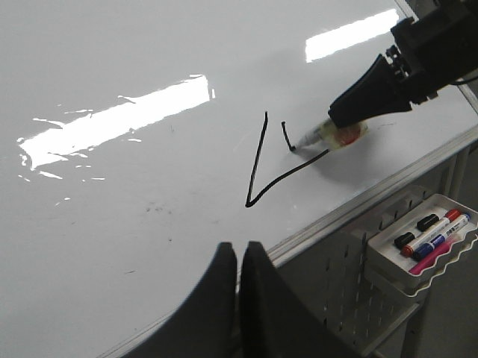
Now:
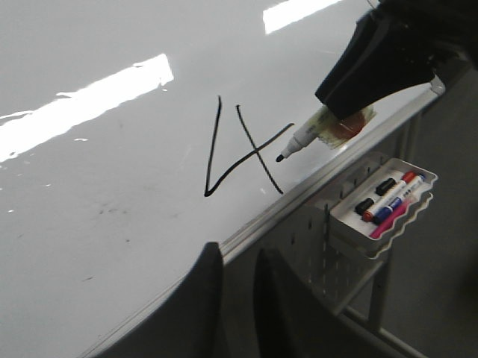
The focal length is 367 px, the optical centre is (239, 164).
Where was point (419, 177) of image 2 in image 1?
[464, 216]
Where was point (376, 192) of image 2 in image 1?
[417, 226]
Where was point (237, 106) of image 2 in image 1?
[283, 123]
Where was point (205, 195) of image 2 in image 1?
[246, 205]
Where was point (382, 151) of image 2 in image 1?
[425, 185]
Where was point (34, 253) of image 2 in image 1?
[83, 242]
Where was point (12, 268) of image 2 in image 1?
[61, 252]
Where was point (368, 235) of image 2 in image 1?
[407, 270]
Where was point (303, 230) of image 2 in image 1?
[338, 257]
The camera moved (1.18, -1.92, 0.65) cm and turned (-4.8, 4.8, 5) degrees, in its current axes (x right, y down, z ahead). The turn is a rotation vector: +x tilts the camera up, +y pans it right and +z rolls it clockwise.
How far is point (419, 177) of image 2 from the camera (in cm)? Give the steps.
Same point in image 1: (464, 216)
Lens distortion: small
Without the rotation = (464, 216) rotated by (4.8, -4.8, -5) degrees = (425, 166)
Parallax in y = 166 − 177 = -11 px
Pixels from centre = 166 − 164 = 2 px
Depth = (focal length × move down − pixels from centre × move ahead) ÷ parallax = (367 × (-1.92) − 2 × 0.65) ÷ (-11) = (-704.64 − 1.3) ÷ (-11) = -705.94 ÷ (-11) = 64.2 cm
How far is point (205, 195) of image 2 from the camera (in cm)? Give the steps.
Same point in image 1: (246, 205)
Lens distortion: small
Without the rotation = (246, 205) rotated by (4.8, -4.8, -5) degrees = (217, 175)
Parallax in y = 175 − 195 = -20 px
Pixels from centre = 175 − 164 = 11 px
Depth = (focal length × move down − pixels from centre × move ahead) ÷ parallax = (367 × (-1.92) − 11 × 0.65) ÷ (-20) = (-704.64 − 7.15) ÷ (-20) = -711.79 ÷ (-20) = 35.6 cm
